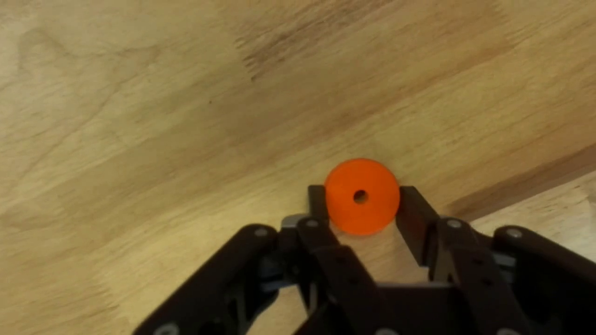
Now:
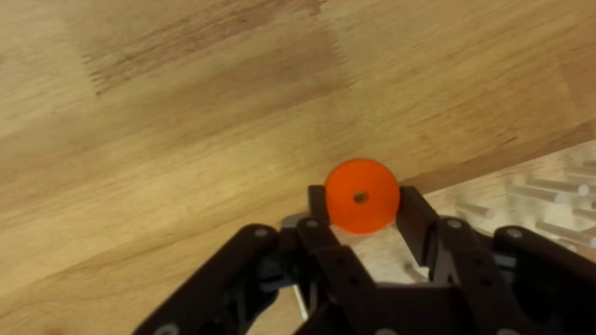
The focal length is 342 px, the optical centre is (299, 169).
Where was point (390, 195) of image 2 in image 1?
moved
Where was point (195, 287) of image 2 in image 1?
on the gripper
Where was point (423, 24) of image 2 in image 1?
out of view
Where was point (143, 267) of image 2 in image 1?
hidden
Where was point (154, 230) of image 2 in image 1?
hidden
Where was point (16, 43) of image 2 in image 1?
[171, 33]
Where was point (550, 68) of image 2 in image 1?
out of view
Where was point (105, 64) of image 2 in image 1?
[259, 47]
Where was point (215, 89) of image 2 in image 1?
[372, 63]
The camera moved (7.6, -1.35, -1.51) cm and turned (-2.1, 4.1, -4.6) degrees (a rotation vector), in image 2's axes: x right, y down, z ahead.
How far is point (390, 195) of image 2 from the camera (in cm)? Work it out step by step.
Match in image 1: it moved, so can't triangulate
Depth: about 16.2 cm
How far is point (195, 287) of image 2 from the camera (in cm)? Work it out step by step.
Match in image 1: it moves with the camera, so can't triangulate
Depth: about 9.2 cm
